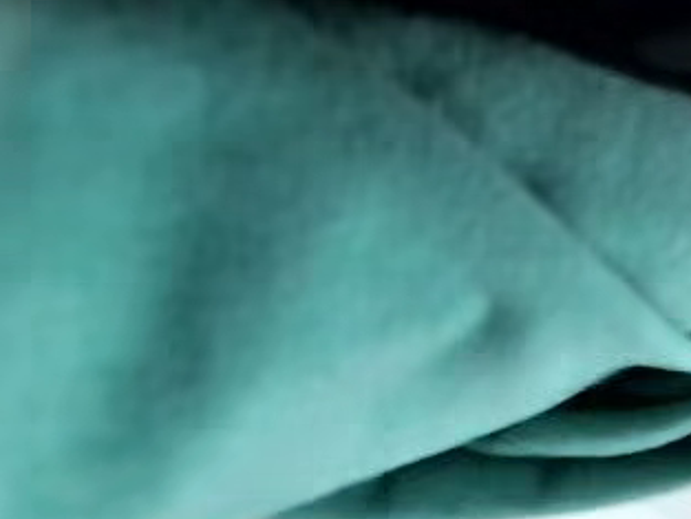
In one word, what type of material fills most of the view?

Fabric

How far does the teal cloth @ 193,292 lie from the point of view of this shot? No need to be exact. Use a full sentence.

The image puts the teal cloth @ 193,292 at a depth of 3 inches.

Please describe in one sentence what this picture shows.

The picture shows a blurry close-up of folded teal fabric, with a dark area along the upper edge and a small pale area at the lower right.

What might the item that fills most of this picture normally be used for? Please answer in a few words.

Possibly wiping, covering or wearing

